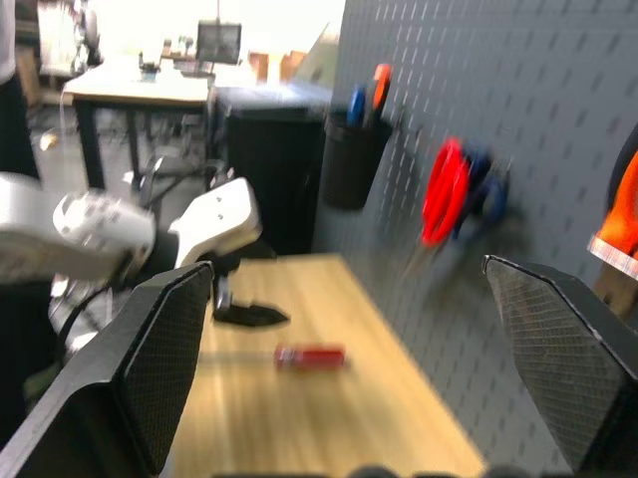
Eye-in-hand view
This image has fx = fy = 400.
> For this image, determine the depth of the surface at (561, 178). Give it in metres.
Looks like 0.283 m.
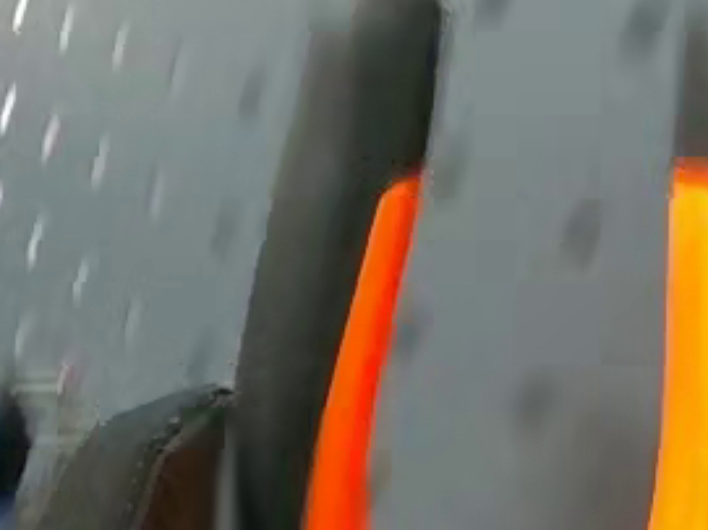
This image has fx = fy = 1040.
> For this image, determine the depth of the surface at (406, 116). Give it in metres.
Looks like 0.087 m.
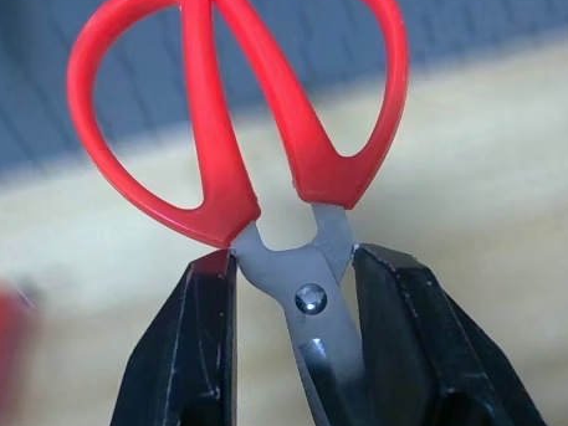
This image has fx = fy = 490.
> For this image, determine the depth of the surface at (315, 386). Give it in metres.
Looks like 0.093 m.
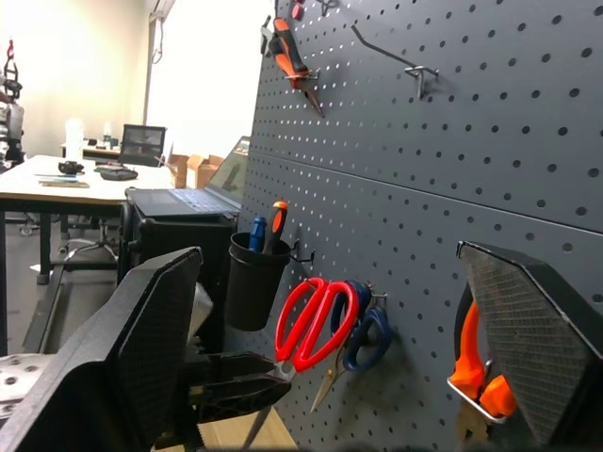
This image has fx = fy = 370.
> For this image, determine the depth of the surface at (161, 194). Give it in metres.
Looks like 1.034 m.
